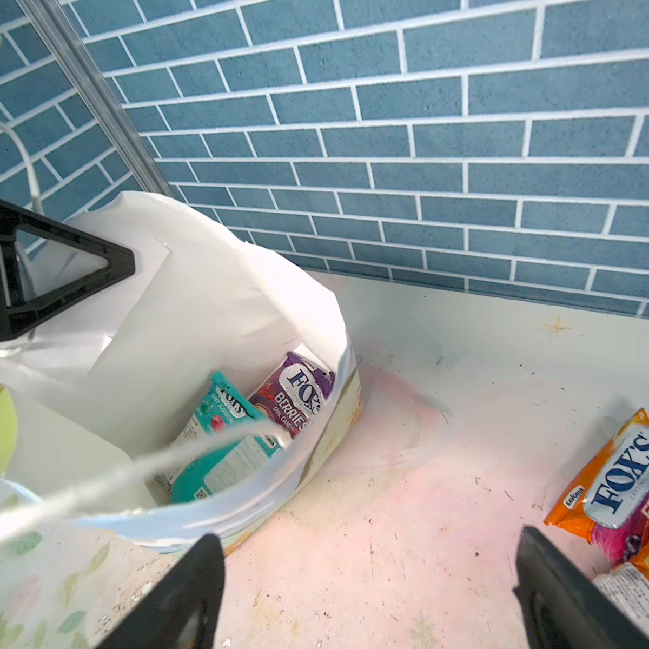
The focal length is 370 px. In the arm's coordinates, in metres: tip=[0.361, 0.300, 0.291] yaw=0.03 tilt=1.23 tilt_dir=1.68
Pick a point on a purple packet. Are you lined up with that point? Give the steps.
Purple packet: pixel (296, 393)
Where the gripper would land, going straight down: below the picture
Offset right in the picture ≈ -0.106 m
Offset up in the picture ≈ 0.189 m
Picture right, in the arm's axes = (cos(yaw), sin(yaw)) = (cos(0.03), sin(0.03)) = (1.000, 0.030)
Picture up, in the arm's axes = (-sin(yaw), cos(yaw)) = (-0.030, 1.000)
Move = offset right × picture right + offset up × picture up = -0.106 × (1.000, 0.030) + 0.189 × (-0.030, 1.000) = (-0.112, 0.186) m
Target = tip + move = (0.361, 0.300) + (-0.112, 0.186) = (0.249, 0.486) m
Length of the move = √((-0.112)² + 0.186²) = 0.217 m
Lined up (within 0.02 m)? 0.217 ≥ 0.02, so no
